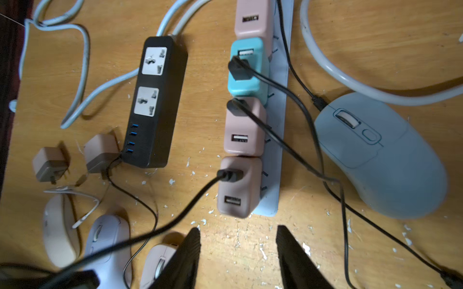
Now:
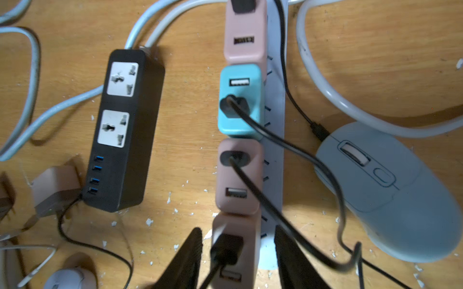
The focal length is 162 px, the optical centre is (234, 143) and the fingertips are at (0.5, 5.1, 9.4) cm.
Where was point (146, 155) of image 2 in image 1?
[171, 125]
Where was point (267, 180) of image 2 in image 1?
[269, 142]
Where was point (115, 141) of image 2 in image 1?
[147, 112]
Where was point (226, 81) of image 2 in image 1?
[235, 52]
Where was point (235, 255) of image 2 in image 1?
[235, 177]
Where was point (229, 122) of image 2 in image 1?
[236, 83]
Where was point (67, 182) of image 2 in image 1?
[109, 147]
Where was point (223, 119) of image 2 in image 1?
[231, 81]
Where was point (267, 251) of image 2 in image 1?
[267, 201]
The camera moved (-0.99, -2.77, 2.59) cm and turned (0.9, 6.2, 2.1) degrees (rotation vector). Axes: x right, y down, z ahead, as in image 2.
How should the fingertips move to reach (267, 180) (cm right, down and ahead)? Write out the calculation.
Match in image 1: (269, 142)
Lens distortion: small
With the camera's turn undone = (269, 142) rotated by (-0.9, -6.2, -2.1) degrees = (251, 144)
Shift in y = 144 - 180 = -36 px
Pixels from centre = 144 - 143 = 1 px
Depth = (focal length * move down - pixels from centre * move ahead) / shift = (162 * (-2.77) - 1 * 2.59) / (-36) = (-448.74 - 2.59) / (-36) = -451.33 / (-36) = 12.5 cm
Right of the camera ≈ 2.6 cm
Down from the camera ≈ 2.7 cm
Offset = (right, down, depth) - fingertips = (2.6, 2.7, 12.5) - (0.5, 5.1, 9.4) = (2.1, -2.4, 3.1) cm
Would the fingertips close on that exact spot? no
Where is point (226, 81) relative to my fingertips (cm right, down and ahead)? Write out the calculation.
Match in image 1: (235, 52)
Lens distortion: small, but non-square pixels can throw off triangulation
Estimated depth ≈ 9.5 cm
Right of the camera ≈ -0.5 cm
Down from the camera ≈ -3.4 cm
Offset = (right, down, depth) - fingertips = (-0.5, -3.4, 9.5) - (0.5, 5.1, 9.4) = (-1.0, -8.5, 0.1) cm
Would the fingertips close on that exact spot? no
